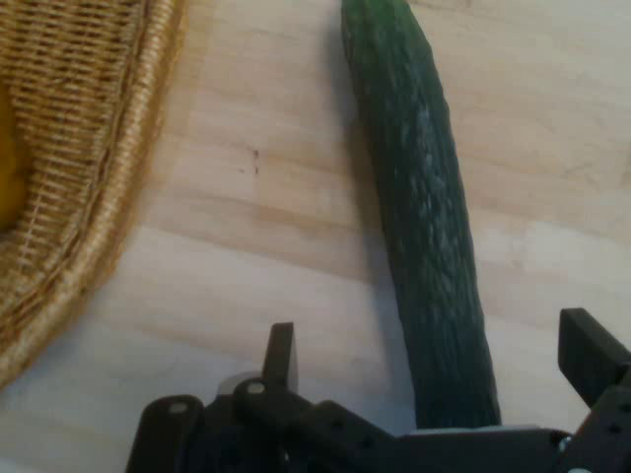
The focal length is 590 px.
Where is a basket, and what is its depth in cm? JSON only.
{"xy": [86, 64], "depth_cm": 28.9}
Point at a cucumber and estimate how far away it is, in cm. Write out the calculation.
Position in the image: (404, 110)
Edges: (381, 219), (466, 203)
Span in pixels = sqrt((466 - 381)^2 + (219 - 203)^2) = 86 px
Physical span ≈ 3.5 cm
Depth = focal length * physical span / span in pixels = 590 * 3.5 / 86 = 24.0 cm
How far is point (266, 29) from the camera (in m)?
0.302
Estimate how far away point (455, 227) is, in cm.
24.1
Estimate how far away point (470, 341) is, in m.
0.235
